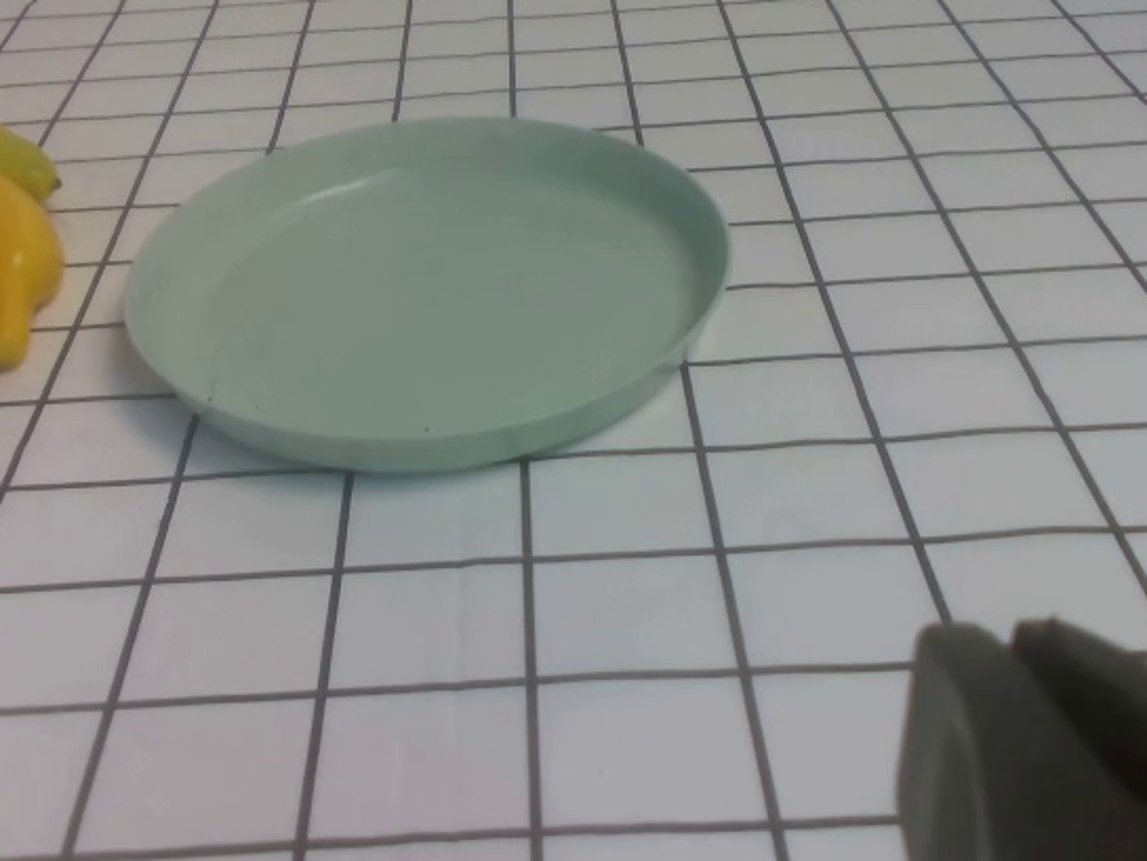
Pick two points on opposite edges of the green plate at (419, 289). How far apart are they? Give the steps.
Physical size ≈ 18.2 cm
Edges: (125, 295), (720, 295)
Size in the image = 720 - 125 = 595 px
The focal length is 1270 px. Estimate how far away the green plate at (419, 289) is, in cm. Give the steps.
Distance = focal length · physical size / size in the image = 1270 · 18.2 / 595 = 38.8 cm
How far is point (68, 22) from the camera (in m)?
0.63
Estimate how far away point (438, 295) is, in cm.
41.1
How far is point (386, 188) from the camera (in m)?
0.47
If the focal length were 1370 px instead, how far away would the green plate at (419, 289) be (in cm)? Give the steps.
Distance = focal length · physical size / size in the image = 1370 · 18.2 / 595 = 41.9 cm
